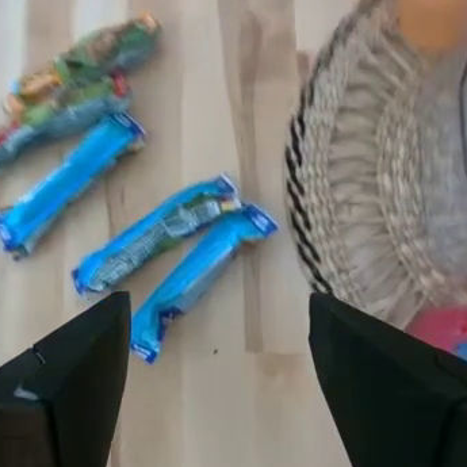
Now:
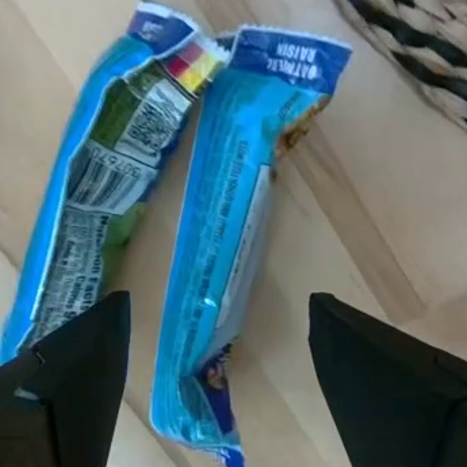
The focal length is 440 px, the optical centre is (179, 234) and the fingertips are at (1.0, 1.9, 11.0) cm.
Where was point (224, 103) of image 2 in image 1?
[231, 220]
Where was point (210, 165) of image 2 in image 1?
[214, 237]
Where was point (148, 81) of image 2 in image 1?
[211, 199]
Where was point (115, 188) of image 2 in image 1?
[177, 225]
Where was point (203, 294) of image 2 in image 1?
[184, 277]
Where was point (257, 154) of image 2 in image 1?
[233, 243]
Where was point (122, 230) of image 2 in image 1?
[167, 242]
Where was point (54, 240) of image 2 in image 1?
[147, 230]
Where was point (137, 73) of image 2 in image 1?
[209, 195]
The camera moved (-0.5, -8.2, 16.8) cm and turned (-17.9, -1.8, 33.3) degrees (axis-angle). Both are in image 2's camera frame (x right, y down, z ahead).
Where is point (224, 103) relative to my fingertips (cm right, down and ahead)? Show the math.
Match in image 1: (231, 220)
Lens distortion: small
Without the rotation = (231, 220) rotated by (17.9, 1.8, -33.3) degrees = (190, 51)
Parallax in y = 51 - 103 = -52 px
Pixels from centre = 51 - 234 = -183 px
Depth = (focal length * move down - pixels from centre * move ahead) / parallax = (440 * (-8.2) - (-183) * 16.8) / (-52) = (-3608 - (-3074.4)) / (-52) = -533.6 / (-52) = 10.3 cm
Right of the camera = (x - centre x) * depth / focal length = (224 - 179) * 10.3 / 440 = 1.1 cm
Down from the camera = (y - centre y) * depth / focal length = (103 - 234) * 10.3 / 440 = -3.1 cm
From the fingertips = (right, down, depth) - fingertips = (1.1, -3.1, 10.3) - (1.0, 1.9, 11.0) = (0.1, -5.0, -0.7) cm
Between the fingers? no
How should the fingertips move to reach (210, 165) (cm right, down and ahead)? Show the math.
Match in image 1: (214, 237)
Lens distortion: small
Without the rotation = (214, 237) rotated by (17.9, 1.8, -33.3) degrees = (185, 77)
Parallax in y = 77 - 165 = -88 px
Pixels from centre = 77 - 234 = -157 px
Depth = (focal length * move down - pixels from centre * move ahead) / parallax = (440 * (-8.2) - (-157) * 16.8) / (-88) = (-3608 - (-2637.6)) / (-88) = -970.4 / (-88) = 11.0 cm
Right of the camera = (x - centre x) * depth / focal length = (210 - 179) * 11.0 / 440 = 0.8 cm
Down from the camera = (y - centre y) * depth / focal length = (165 - 234) * 11.0 / 440 = -1.7 cm
From the fingertips = (right, down, depth) - fingertips = (0.8, -1.7, 11.0) - (1.0, 1.9, 11.0) = (-0.2, -3.6, 0.0) cm
Between the fingers? no
